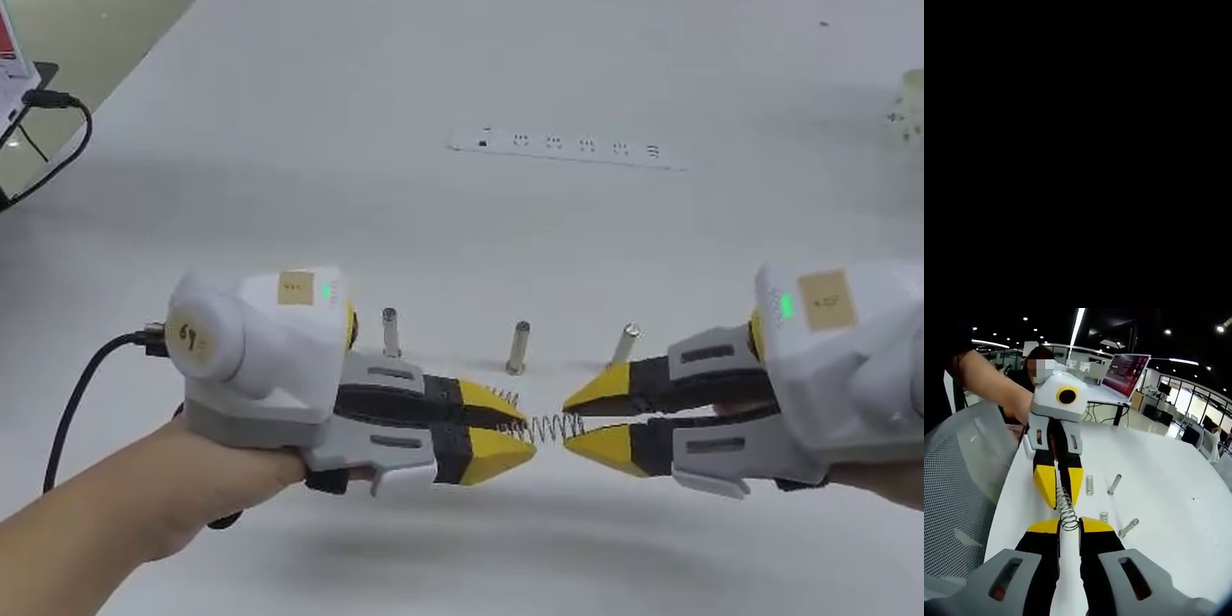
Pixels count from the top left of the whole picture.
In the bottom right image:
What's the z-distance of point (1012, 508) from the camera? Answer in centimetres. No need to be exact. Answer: 23
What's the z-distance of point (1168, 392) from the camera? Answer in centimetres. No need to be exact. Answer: 359
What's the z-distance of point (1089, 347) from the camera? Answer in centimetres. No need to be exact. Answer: 405
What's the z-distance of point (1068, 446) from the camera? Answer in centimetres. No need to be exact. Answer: 19
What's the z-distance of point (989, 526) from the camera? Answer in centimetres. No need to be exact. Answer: 21
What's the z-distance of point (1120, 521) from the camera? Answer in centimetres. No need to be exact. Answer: 26
